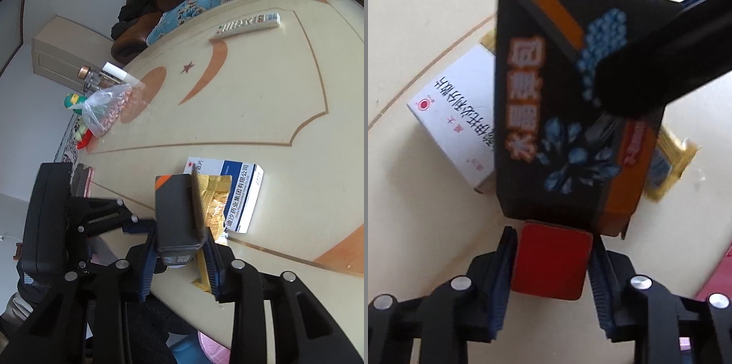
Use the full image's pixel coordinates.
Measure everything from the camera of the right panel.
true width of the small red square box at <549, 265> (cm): 2.8
